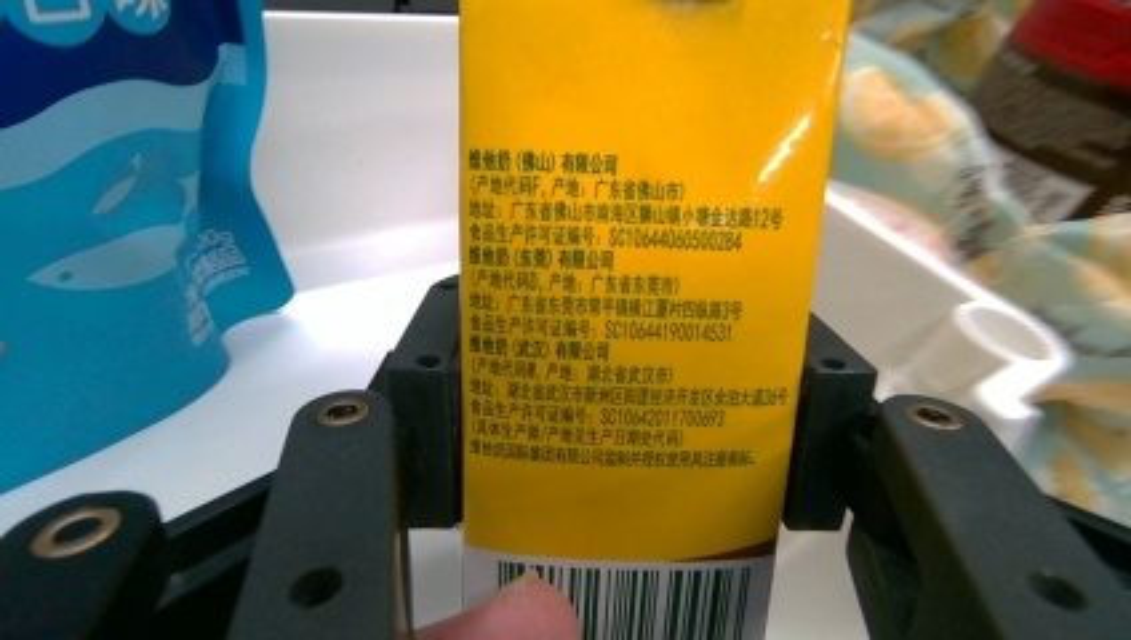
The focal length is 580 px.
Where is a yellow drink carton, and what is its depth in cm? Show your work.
Pixel: (641, 268)
Opposite edges: (460, 320), (806, 320)
Size in the image = 806 - 460 = 346 px
Real size ≈ 4.6 cm
Depth = focal length · real size / size in the image = 580 · 4.6 / 346 = 7.7 cm
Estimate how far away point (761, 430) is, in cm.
7.9
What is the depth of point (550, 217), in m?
0.073
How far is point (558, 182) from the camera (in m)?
0.072
